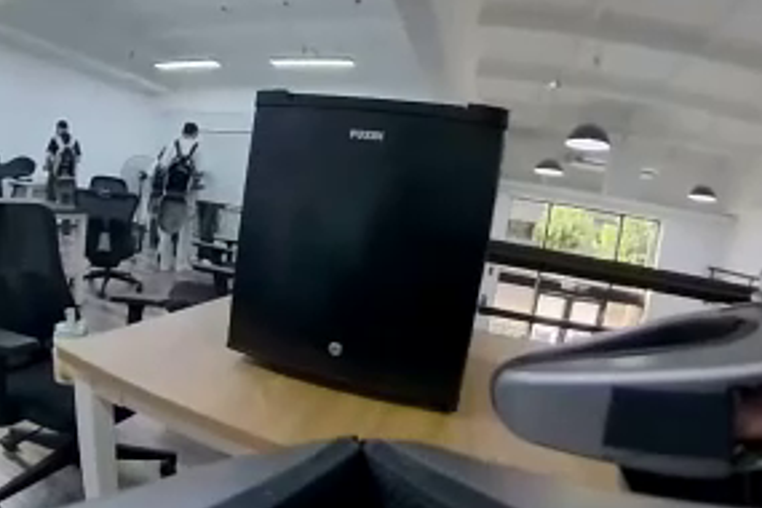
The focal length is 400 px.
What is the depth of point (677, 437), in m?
0.076
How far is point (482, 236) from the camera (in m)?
0.603
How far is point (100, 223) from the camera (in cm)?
296.2
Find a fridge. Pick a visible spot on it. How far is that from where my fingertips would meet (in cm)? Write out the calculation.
Where the fingertips would meet: at (384, 426), depth: about 11.0 cm
Fridge: at (364, 236), depth: about 63.6 cm
Forward = object depth - fingertip depth = 63.6 - 11.0 = 52.6 cm
Right of the fingertips: about 0.4 cm
Down from the fingertips: about -6.0 cm
Distance = sqrt(forward^2 + right^2 + down^2) = sqrt(52.6^2 + 0.4^2 + (-6.0)^2) = 52.9 cm
